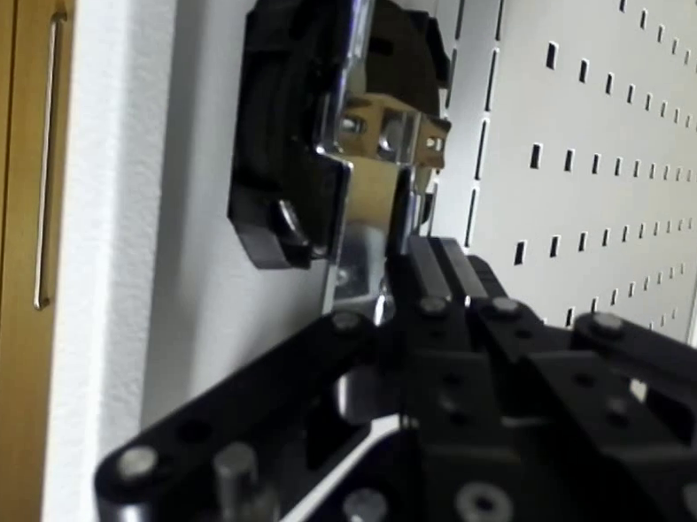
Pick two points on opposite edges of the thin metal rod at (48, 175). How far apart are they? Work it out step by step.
Real span ≈ 67.5 cm
Edge pixels: (40, 310), (58, 11)
Span in the image = √((58 - 40)² + (310 - 11)²) = 300 px
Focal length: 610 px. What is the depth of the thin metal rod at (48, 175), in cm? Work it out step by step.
Distance = focal length × real span / span in the image = 610 × 67.5 / 300 = 137.2 cm
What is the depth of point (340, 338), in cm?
11.8
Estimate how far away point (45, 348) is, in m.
1.41
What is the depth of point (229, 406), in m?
0.10
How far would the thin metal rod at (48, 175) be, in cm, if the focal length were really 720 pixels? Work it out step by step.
Distance = focal length × real span / span in the image = 720 × 67.5 / 300 = 162.0 cm
